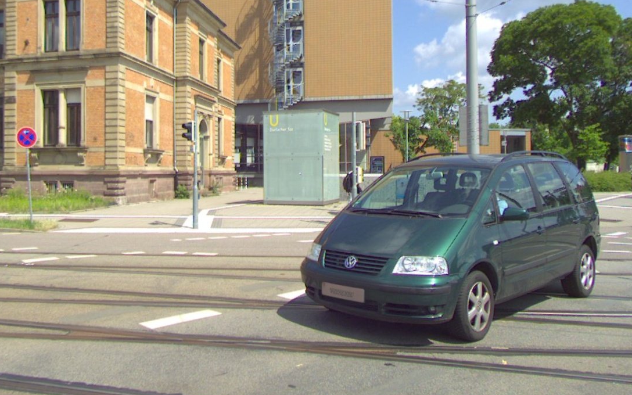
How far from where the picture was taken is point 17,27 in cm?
2479

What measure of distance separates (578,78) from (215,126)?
46.3 metres

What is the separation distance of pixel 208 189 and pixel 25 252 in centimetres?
2273

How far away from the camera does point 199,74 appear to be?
109 feet

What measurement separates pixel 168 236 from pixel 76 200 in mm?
9607

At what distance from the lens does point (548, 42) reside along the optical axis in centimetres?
7780

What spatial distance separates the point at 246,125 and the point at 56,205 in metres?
39.2

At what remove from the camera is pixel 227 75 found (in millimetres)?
42255

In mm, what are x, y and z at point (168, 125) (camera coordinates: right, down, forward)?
(-7989, -3728, 30377)

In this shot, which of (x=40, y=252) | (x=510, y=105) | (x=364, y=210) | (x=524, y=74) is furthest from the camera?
(x=510, y=105)

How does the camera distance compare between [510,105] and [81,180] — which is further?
[510,105]

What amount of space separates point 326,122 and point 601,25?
50.1m

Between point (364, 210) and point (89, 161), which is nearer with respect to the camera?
point (364, 210)

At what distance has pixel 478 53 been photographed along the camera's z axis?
63.4ft

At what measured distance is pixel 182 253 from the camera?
10.7m

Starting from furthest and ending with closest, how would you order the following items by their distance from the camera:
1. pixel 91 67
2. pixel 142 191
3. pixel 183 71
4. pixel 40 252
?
pixel 183 71
pixel 142 191
pixel 91 67
pixel 40 252

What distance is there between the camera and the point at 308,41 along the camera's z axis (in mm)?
50976

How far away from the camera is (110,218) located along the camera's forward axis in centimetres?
1877

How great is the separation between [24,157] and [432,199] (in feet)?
75.0

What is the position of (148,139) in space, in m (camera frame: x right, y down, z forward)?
(-8.66, -2.84, 28.79)

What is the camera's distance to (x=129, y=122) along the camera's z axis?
83.5 ft

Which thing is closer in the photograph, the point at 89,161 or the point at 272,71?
the point at 89,161

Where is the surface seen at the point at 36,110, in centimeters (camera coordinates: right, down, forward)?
(-1287, -383, 2481)
